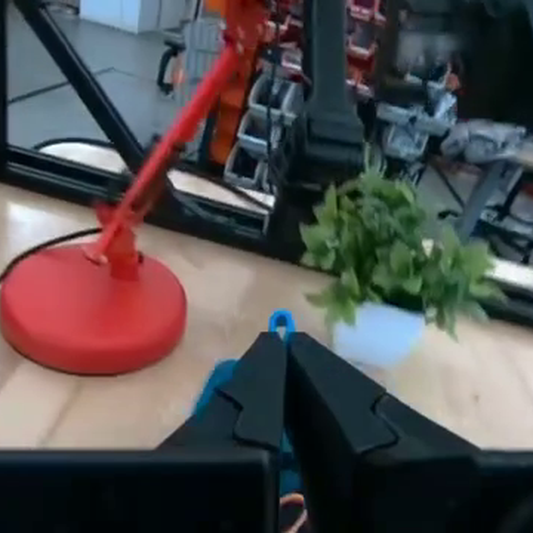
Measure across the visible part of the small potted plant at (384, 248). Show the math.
Actual size ≈ 12.7 cm
Edges: (349, 181), (424, 322)
Apparent size = √((424 - 349)² + (322 - 181)²) = 160 px
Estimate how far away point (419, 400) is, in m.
0.402
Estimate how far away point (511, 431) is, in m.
0.394
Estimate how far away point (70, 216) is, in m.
0.527
